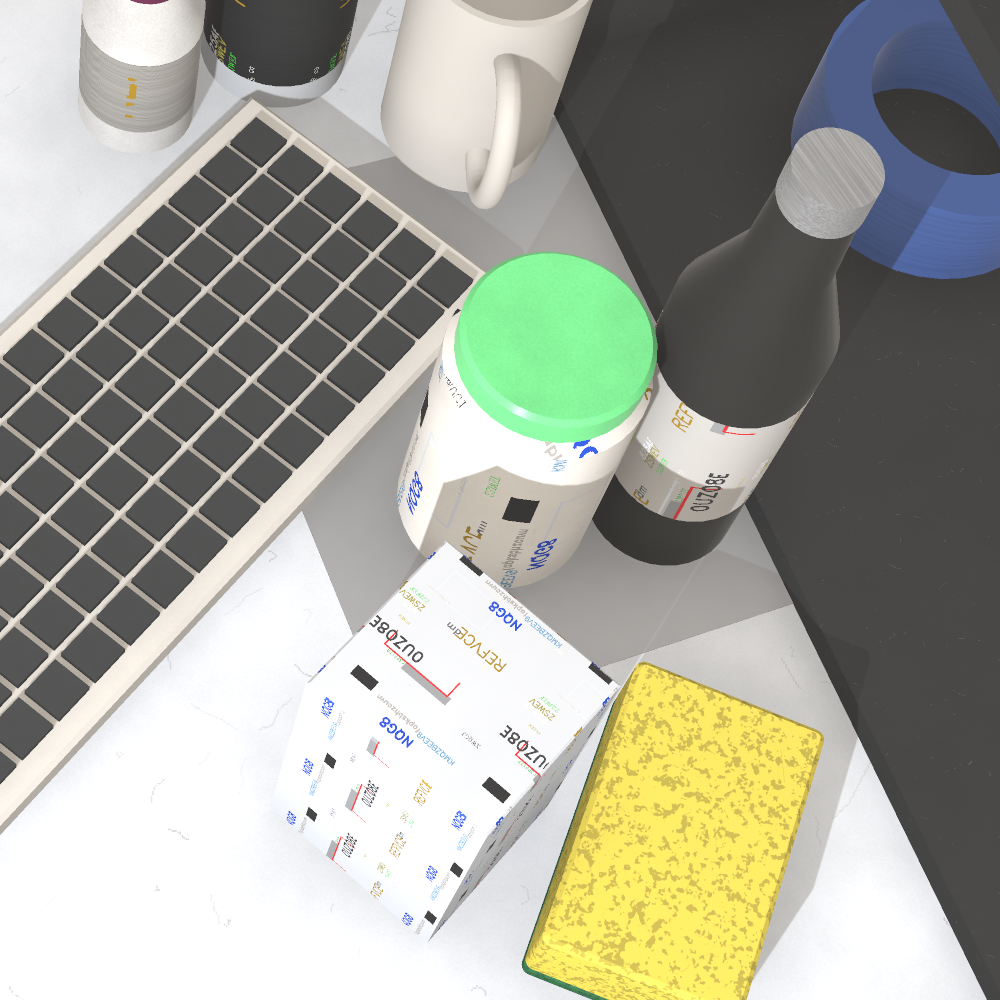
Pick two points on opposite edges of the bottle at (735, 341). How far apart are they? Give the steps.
Physical size ≈ 5.8 cm
Opposite edges: (665, 306), (819, 383)
Apparent size = sqrt((819 - 665)^2 + (383 - 306)^2) = 172 px
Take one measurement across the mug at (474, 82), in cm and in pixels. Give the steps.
Physical size ≈ 6.7 cm
Opposite edges: (393, 55), (554, 110)
Apparent size = sqrt((554 - 393)^2 + (110 - 55)^2) = 170 px
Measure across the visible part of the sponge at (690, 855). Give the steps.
Physical size ≈ 7.5 cm
Opposite edges: (574, 815), (779, 887)
Apparent size = sqrt((779 - 574)^2 + (887 - 815)^2) = 217 px
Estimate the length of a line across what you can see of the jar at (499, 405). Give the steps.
Physical size ≈ 7.2 cm
Opposite edges: (430, 379), (623, 453)
Apparent size = sqrt((623 - 430)^2 + (453 - 379)^2) = 207 px
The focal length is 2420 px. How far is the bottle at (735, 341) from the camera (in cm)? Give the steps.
Distance from the camera = focal length * physical size / apparent size = 2420 * 5.8 / 172 = 81.6 cm
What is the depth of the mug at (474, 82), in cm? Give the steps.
Distance from the camera = focal length * physical size / apparent size = 2420 * 6.7 / 170 = 95.4 cm
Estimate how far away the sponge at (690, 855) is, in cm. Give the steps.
Distance from the camera = focal length * physical size / apparent size = 2420 * 7.5 / 217 = 83.6 cm
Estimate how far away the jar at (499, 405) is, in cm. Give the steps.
Distance from the camera = focal length * physical size / apparent size = 2420 * 7.2 / 207 = 84.2 cm
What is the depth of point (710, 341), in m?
0.805
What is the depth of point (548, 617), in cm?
91.6
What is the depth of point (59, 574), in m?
0.873
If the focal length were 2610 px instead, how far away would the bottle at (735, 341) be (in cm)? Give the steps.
Distance from the camera = focal length * physical size / apparent size = 2610 * 5.8 / 172 = 88.0 cm
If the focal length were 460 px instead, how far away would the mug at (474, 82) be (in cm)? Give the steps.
Distance from the camera = focal length * physical size / apparent size = 460 * 6.7 / 170 = 18.1 cm
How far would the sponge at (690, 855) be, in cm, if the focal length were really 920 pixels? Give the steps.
Distance from the camera = focal length * physical size / apparent size = 920 * 7.5 / 217 = 31.8 cm
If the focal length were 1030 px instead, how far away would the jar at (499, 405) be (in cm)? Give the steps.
Distance from the camera = focal length * physical size / apparent size = 1030 * 7.2 / 207 = 35.8 cm
